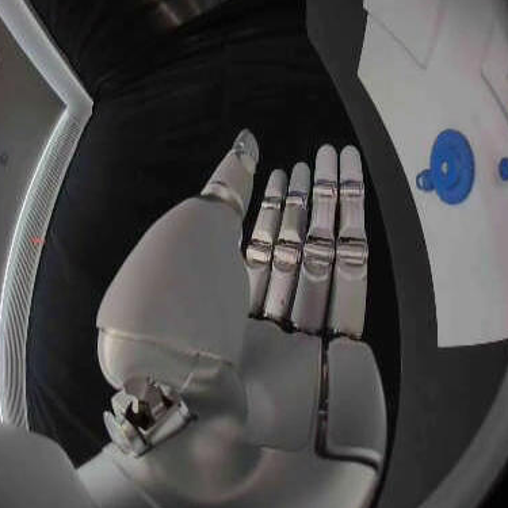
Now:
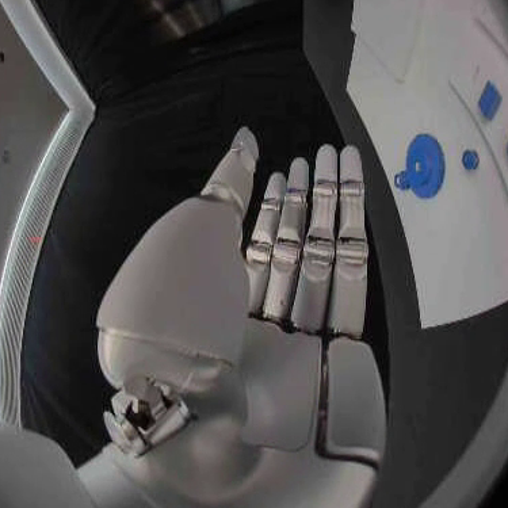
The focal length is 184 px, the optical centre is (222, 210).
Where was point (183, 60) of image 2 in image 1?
[181, 49]
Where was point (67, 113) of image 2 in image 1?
[64, 110]
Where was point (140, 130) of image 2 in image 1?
[138, 124]
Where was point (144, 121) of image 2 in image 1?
[142, 114]
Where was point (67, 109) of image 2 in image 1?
[64, 105]
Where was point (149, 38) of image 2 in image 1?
[145, 29]
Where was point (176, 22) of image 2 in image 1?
[173, 10]
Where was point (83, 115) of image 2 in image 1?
[80, 111]
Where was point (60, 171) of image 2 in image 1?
[59, 169]
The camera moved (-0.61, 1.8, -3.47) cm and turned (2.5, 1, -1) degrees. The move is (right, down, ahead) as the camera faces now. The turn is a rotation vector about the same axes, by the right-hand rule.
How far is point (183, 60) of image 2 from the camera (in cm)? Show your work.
In image 1: (181, 49)
Lens distortion: too large to triangulate
Depth ≈ 115.3 cm
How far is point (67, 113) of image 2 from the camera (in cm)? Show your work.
In image 1: (64, 110)
Lens distortion: too large to triangulate
Depth ≈ 121.4 cm
